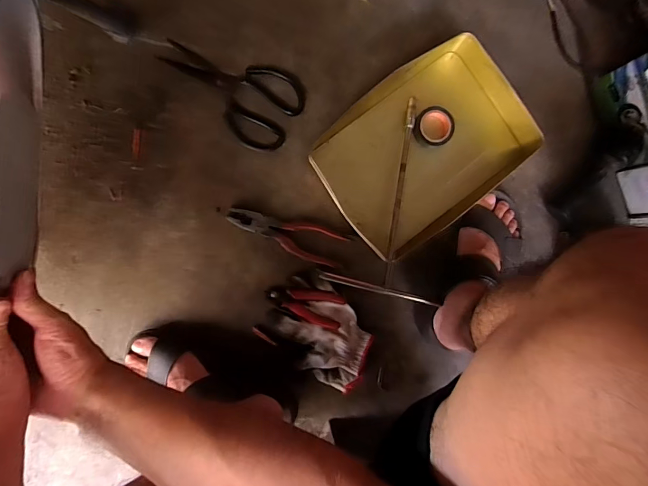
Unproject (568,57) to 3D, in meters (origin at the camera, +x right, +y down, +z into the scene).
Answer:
(0.401, -0.305, 0.595)

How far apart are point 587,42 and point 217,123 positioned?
2.050ft

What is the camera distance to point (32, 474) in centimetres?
56.3

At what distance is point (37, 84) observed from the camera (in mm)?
342

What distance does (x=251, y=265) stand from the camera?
1.889 feet

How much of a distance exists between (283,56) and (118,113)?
26.0cm

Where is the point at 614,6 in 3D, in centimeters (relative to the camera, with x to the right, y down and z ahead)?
(47.3, -38.4, 58.7)

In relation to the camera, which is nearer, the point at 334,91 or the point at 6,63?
the point at 6,63

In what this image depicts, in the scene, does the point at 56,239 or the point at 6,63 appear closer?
the point at 6,63

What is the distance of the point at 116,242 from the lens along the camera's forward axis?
0.56m

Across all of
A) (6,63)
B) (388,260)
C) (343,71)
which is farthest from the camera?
(343,71)

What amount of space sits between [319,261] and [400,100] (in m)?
0.28

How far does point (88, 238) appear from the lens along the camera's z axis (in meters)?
0.56

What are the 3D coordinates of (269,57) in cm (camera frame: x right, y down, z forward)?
(-8.4, -28.9, 58.1)

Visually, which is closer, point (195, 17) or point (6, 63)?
point (6, 63)

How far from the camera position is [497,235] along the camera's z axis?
55.5cm

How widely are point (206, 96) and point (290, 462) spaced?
499 mm

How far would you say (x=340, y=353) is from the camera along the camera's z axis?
54.8 cm

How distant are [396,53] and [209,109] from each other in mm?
297

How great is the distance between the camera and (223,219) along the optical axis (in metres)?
0.57

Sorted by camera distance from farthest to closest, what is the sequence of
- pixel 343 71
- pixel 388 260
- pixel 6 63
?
pixel 343 71 → pixel 388 260 → pixel 6 63

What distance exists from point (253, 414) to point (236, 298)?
275mm

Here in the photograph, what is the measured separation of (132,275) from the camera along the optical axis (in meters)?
0.56
